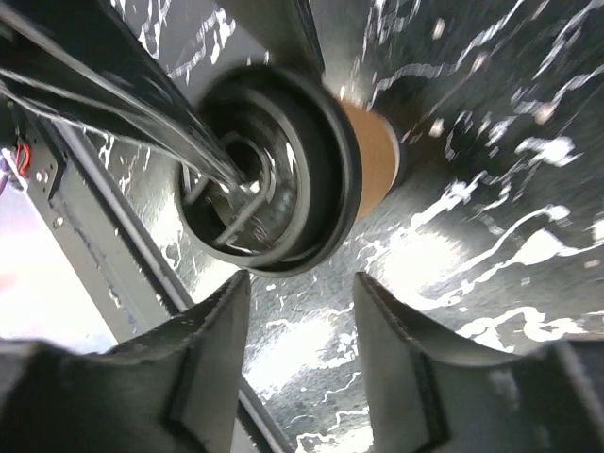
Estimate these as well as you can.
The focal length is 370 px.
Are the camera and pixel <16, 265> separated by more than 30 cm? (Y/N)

Y

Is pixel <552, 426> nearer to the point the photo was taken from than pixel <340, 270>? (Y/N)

Y

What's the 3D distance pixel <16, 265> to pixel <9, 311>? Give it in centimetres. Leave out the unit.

12.2

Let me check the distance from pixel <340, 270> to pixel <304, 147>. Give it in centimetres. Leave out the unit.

14.3

